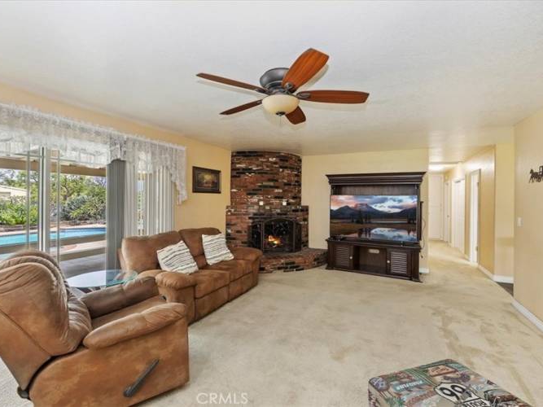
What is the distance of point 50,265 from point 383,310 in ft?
11.4

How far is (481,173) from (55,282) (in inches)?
274

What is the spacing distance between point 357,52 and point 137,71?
1.70m

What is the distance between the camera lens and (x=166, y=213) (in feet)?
13.4

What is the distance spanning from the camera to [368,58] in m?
1.99

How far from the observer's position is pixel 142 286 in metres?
2.46

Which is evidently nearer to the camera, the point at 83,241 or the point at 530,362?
the point at 530,362

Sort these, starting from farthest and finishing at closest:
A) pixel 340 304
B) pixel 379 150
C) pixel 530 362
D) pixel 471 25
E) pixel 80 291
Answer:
pixel 379 150 → pixel 340 304 → pixel 80 291 → pixel 530 362 → pixel 471 25

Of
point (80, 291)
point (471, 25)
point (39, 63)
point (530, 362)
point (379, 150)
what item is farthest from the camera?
point (379, 150)

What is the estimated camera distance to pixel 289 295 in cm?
395

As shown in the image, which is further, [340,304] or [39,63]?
[340,304]

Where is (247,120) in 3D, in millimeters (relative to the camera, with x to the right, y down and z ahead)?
(-319, -1061, 3529)

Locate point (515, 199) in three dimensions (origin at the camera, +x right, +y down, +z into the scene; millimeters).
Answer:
(3213, -48, 3736)

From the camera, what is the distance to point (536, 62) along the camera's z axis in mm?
2086

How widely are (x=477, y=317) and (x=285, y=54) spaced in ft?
11.8

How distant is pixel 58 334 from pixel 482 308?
4.45 m

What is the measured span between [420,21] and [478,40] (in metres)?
0.50

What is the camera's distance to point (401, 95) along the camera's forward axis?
8.89 ft

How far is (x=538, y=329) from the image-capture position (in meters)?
3.08

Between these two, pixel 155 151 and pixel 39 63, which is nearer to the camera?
pixel 39 63

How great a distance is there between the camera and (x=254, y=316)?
321 centimetres

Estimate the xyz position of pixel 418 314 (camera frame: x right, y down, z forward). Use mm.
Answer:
(1755, 1336, 3368)

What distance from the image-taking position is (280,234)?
18.9 ft
